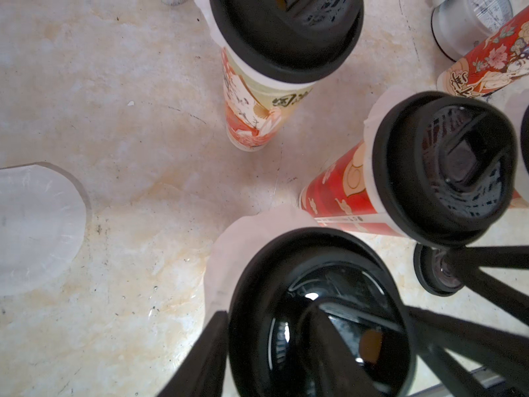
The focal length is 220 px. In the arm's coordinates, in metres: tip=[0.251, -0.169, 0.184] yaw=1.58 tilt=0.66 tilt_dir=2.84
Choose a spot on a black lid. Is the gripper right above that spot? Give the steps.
Black lid: at (294, 39)
Where the gripper would land: (268, 322)
Offset right in the picture ≈ 0.010 m
Offset up in the picture ≈ 0.122 m
Picture right, in the arm's axes = (cos(yaw), sin(yaw)) = (cos(1.58), sin(1.58)) = (-0.009, 1.000)
Picture up, in the arm's axes = (-sin(yaw), cos(yaw)) = (-1.000, -0.009)
Move = offset right · picture right + offset up · picture up = 0.010 · (-0.009, 1.000) + 0.122 · (-1.000, -0.009) = (-0.122, 0.009) m
Target = tip + move = (0.251, -0.169) + (-0.122, 0.009) = (0.129, -0.160) m
Length of the move = √((-0.122)² + 0.009²) = 0.122 m
Lined up (within 0.02 m)? 0.122 ≥ 0.02, so no
